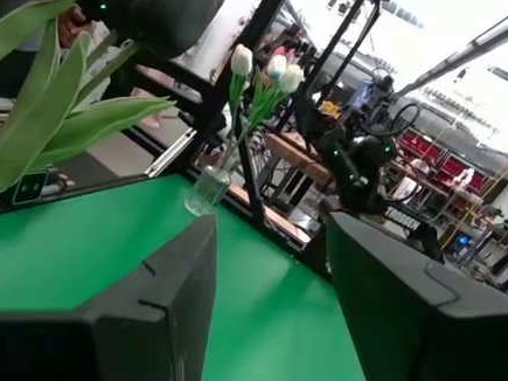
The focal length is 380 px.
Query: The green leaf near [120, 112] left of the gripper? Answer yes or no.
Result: yes
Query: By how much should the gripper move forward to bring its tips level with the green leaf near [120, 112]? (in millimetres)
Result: about 98mm
